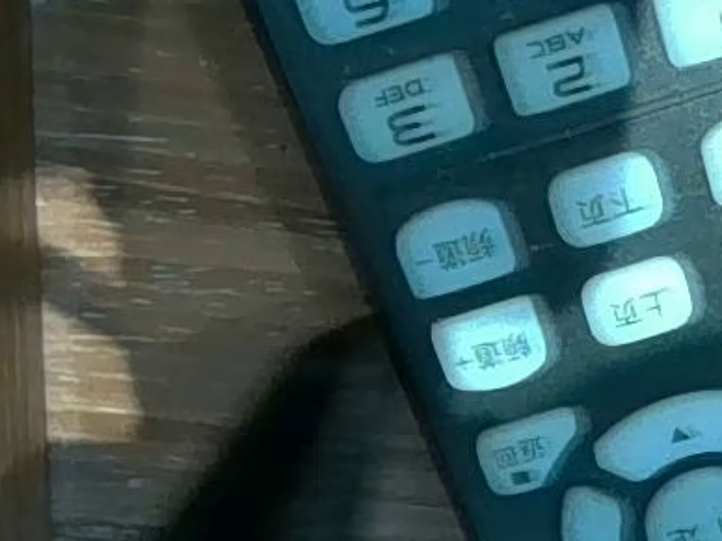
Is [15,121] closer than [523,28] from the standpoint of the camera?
No

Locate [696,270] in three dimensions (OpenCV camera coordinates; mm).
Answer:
(32, 0, 112)

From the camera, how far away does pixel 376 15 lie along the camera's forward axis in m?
0.11

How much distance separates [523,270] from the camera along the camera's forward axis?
11.4 centimetres

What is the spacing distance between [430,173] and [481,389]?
2.2 cm

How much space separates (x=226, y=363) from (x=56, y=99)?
0.106 feet

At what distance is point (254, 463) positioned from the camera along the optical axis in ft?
0.33

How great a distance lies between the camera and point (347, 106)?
0.358 ft

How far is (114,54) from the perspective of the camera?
135 millimetres

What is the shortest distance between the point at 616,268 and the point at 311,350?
0.03 m

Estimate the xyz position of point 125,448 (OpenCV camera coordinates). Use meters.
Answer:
(-0.026, 0.021, 0.147)

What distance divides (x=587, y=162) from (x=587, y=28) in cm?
1.2

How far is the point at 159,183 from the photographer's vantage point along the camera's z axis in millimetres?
138

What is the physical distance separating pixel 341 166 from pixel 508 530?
1.63 inches

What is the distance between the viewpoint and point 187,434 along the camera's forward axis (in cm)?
14.6

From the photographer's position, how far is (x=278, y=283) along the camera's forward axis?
139 millimetres

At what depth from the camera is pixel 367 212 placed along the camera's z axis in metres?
0.11

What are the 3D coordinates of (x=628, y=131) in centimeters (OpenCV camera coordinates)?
(2.4, -1.3, 10.8)
